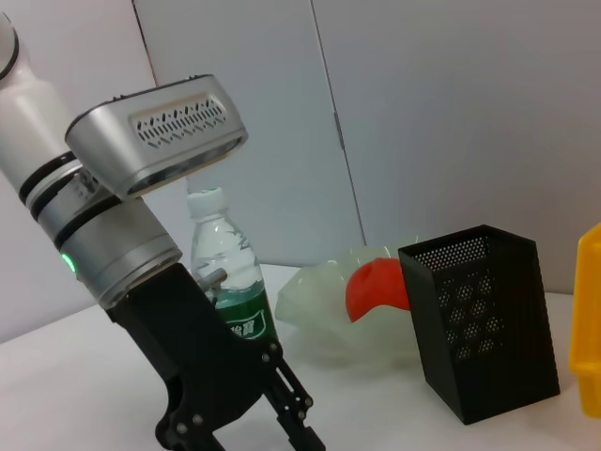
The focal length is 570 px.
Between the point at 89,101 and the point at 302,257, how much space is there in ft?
1.39

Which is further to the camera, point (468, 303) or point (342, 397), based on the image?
point (342, 397)

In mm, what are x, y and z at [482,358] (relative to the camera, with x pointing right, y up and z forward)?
(115, -86, 374)

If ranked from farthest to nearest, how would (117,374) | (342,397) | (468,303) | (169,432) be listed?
(117,374)
(342,397)
(468,303)
(169,432)

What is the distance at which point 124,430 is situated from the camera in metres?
0.48

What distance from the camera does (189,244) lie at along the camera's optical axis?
3.338ft

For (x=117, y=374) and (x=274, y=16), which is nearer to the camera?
(x=117, y=374)

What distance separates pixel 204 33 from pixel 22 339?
513mm

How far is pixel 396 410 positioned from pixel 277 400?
0.378ft

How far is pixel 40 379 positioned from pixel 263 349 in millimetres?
429

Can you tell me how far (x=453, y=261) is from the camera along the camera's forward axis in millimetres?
430

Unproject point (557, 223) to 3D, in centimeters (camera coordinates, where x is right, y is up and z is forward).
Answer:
(23.1, 0.4, 53.0)

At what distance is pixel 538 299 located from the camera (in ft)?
1.22

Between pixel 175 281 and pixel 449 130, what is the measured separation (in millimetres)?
366

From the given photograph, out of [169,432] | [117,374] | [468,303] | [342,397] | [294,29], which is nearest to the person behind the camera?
[169,432]

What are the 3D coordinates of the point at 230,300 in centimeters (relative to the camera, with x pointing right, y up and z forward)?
(-6.4, -6.2, 47.8)

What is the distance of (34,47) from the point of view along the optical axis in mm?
859

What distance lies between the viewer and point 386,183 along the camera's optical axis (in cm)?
67.1

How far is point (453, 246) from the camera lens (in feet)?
1.41

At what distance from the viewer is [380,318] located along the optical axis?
0.45 m

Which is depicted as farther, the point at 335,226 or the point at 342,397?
the point at 335,226

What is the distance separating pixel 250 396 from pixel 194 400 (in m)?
0.03

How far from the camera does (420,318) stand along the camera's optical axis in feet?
1.35
